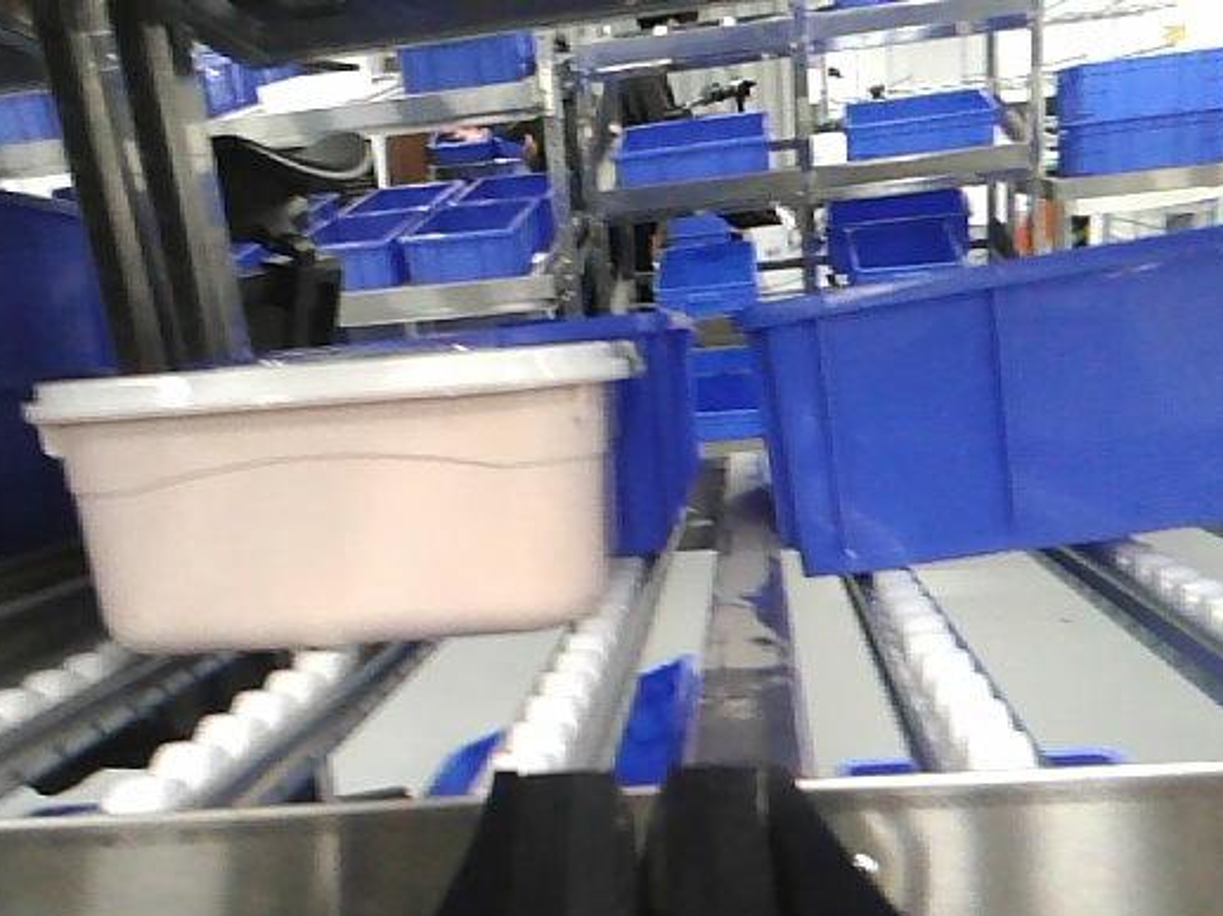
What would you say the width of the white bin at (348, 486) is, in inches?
roughly 5.8 inches

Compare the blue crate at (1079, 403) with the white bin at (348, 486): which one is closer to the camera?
the white bin

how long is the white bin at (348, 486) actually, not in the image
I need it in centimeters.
Looks like 26.6 centimeters.

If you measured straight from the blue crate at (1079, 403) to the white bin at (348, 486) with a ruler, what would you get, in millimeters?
It's about 407 millimeters.

